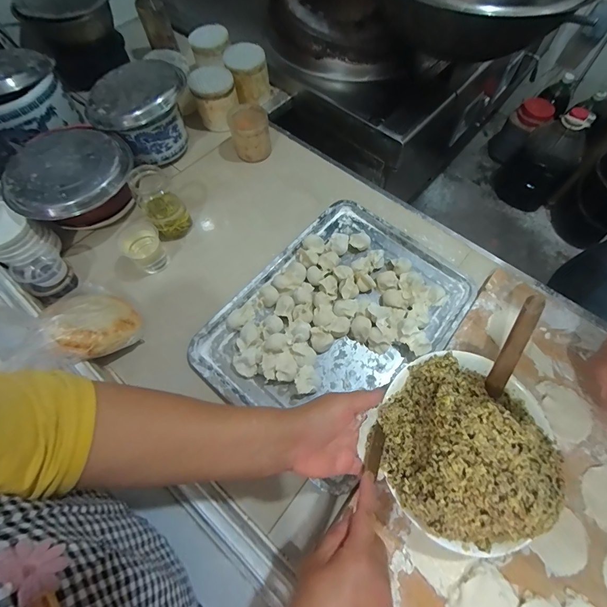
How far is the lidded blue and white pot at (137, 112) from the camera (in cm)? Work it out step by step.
Edge pixels: (142, 59), (142, 163)
Physical size ≈ 21.7 cm
Apparent size = 163 - 59 = 104 px
Focal length ≈ 330 px
Depth = focal length * physical size / apparent size = 330 * 21.7 / 104 = 68.9 cm
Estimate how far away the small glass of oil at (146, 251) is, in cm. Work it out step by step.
Edge pixels: (131, 225), (155, 273)
Physical size ≈ 9.7 cm
Apparent size = sqrt((155 - 131)^2 + (273 - 225)^2) = 54 px
Depth = focal length * physical size / apparent size = 330 * 9.7 / 54 = 59.3 cm
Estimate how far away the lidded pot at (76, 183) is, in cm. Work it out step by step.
Edge pixels: (1, 176), (129, 175)
Physical size ≈ 23.6 cm
Apparent size = sqrt((129 - 1)^2 + (176 - 175)^2) = 128 px
Depth = focal length * physical size / apparent size = 330 * 23.6 / 128 = 60.8 cm
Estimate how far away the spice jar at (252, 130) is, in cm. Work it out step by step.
Edge pixels: (249, 104), (249, 163)
Physical size ≈ 13.4 cm
Apparent size = 163 - 104 = 59 px
Depth = focal length * physical size / apparent size = 330 * 13.4 / 59 = 74.9 cm
